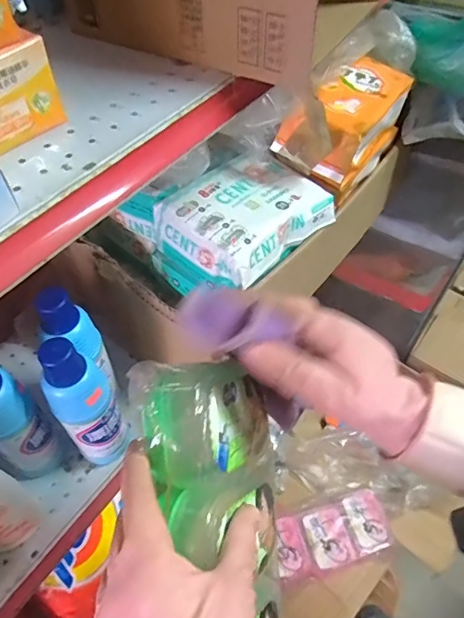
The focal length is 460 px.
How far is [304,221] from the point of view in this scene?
55.2 cm

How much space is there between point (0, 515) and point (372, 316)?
87.2cm

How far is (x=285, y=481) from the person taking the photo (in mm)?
893

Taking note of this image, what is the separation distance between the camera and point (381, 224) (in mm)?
932

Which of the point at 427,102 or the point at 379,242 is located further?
the point at 379,242

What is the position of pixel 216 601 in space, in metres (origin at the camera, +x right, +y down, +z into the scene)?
(-0.008, 0.153, 0.240)

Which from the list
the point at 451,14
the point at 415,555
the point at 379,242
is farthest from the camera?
the point at 379,242

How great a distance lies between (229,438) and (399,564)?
0.946 meters

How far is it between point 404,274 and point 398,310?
106mm

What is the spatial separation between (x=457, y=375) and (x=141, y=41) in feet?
3.059

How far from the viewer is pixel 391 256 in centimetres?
98.6

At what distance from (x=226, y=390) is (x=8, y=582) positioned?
454 mm

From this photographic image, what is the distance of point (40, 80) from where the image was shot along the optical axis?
353mm

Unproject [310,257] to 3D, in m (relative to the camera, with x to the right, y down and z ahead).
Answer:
(0.185, -0.121, 1.082)

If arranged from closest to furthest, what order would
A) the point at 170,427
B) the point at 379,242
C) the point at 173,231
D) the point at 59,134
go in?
the point at 170,427 → the point at 59,134 → the point at 173,231 → the point at 379,242

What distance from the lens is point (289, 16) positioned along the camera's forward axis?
377mm

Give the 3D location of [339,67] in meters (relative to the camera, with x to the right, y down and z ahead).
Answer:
(0.131, -0.293, 0.557)

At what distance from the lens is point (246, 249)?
1.627 feet

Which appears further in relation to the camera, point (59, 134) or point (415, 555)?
point (415, 555)

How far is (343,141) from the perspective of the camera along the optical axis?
0.548 metres

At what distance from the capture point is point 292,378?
278mm

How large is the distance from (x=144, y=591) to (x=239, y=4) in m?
0.435

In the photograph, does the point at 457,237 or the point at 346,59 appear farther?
the point at 457,237
